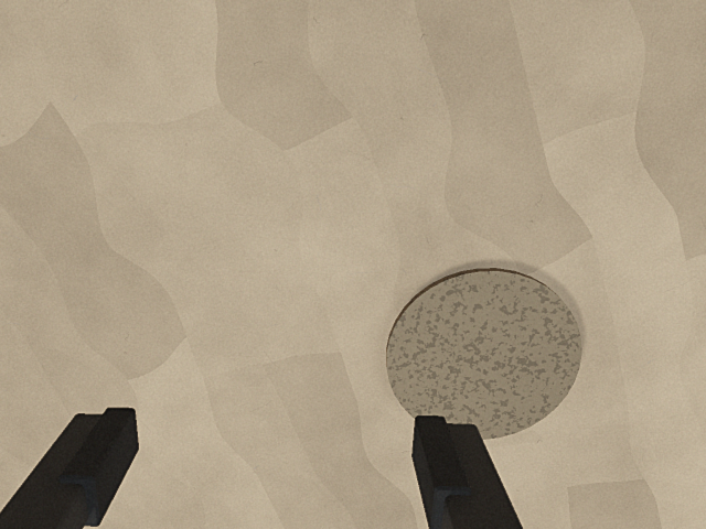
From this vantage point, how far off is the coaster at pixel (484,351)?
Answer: 24.5 centimetres
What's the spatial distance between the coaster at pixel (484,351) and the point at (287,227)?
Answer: 10.3 centimetres
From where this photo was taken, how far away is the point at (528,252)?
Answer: 23.4 centimetres
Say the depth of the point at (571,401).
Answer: 25.9 centimetres
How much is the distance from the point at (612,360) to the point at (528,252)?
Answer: 6.6 centimetres
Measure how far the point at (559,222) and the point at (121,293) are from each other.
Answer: 19.2 centimetres
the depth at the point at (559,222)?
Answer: 23.0 centimetres
